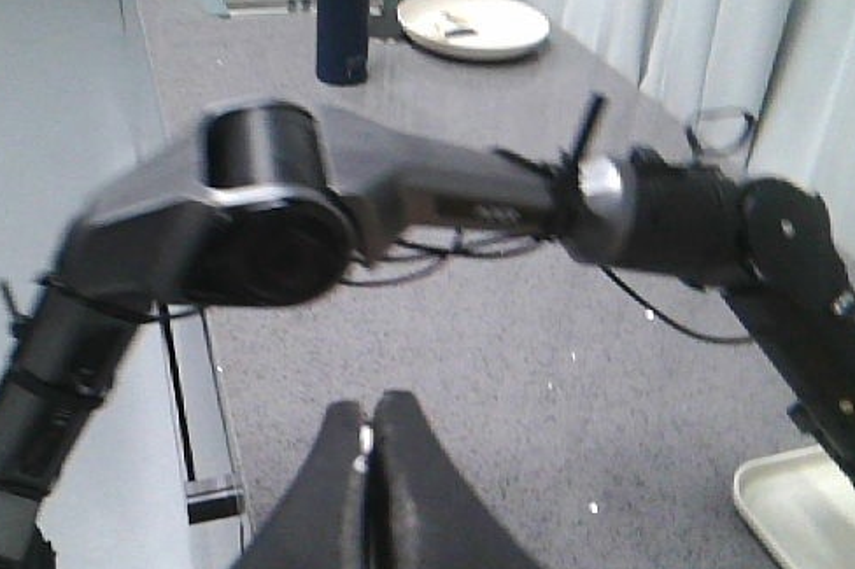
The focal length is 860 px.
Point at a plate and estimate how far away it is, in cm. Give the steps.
Pixel: (452, 23)
Edges: (399, 19), (549, 31)
Size in pixels = √((549 - 399)² + (31 - 19)²) = 150 px
Actual size ≈ 21.2 cm
Depth = focal length · actual size / size in pixels = 860 · 21.2 / 150 = 121.5 cm
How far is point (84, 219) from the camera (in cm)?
39.8
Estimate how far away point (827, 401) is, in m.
0.45
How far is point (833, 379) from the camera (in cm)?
44.5
